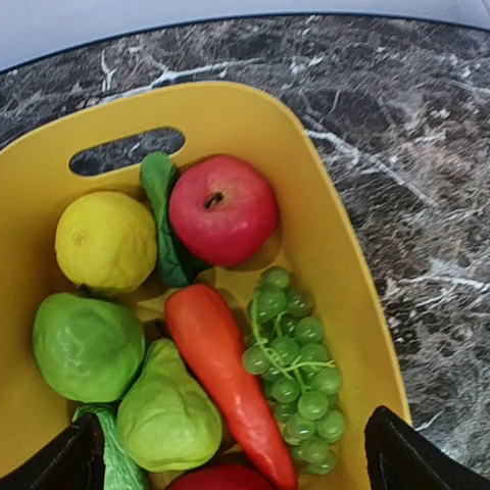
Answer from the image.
Please check if the fingers are aligned to the carrot within 0.9 in. (yes/no)
Answer: No
In the approach direction, what's the distance between the fingertips and the carrot? A rough figure will do.
Answer: Approximately 5 in.
Gripper needs to go left or right to reach the lemon?
Answer: Left, that's it.
